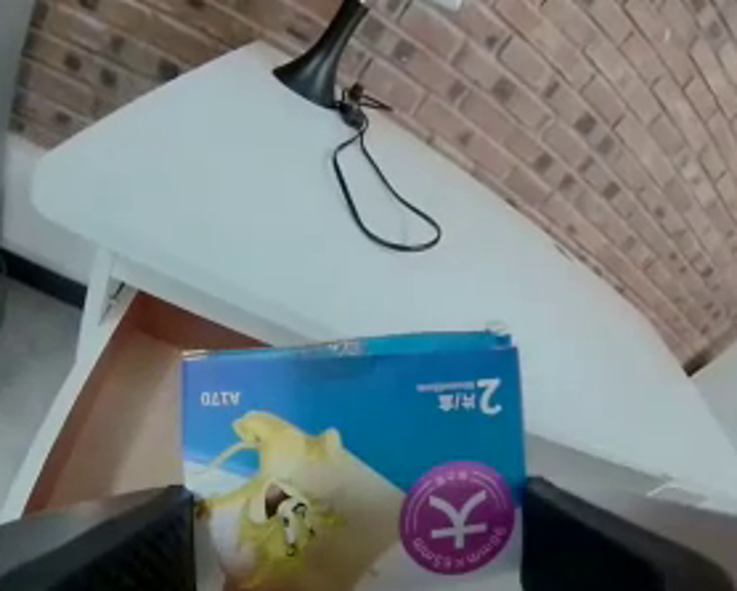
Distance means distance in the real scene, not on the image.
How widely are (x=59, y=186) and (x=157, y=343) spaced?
0.27 m

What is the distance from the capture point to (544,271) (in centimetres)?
60.2

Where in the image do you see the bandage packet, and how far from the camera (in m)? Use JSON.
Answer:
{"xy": [361, 563], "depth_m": 0.101}

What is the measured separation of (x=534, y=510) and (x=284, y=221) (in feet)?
0.67

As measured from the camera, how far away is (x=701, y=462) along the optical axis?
0.51 meters

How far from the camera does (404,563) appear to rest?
10.1 cm

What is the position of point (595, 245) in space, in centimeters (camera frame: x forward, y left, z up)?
(94.5, -57.6, 12.7)

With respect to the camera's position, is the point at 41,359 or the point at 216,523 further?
the point at 41,359

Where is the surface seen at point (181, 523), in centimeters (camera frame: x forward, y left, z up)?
(9.5, 5.0, -6.2)

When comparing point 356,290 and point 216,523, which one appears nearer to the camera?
point 216,523

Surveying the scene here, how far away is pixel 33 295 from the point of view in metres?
0.79

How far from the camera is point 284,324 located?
0.19 meters

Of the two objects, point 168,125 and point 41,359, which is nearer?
point 168,125

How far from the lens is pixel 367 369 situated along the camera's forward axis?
109mm

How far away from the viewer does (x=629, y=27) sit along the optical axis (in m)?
0.61

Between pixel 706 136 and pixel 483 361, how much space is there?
1087 mm

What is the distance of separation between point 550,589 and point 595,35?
0.87 meters

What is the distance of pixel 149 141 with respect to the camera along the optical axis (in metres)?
0.21
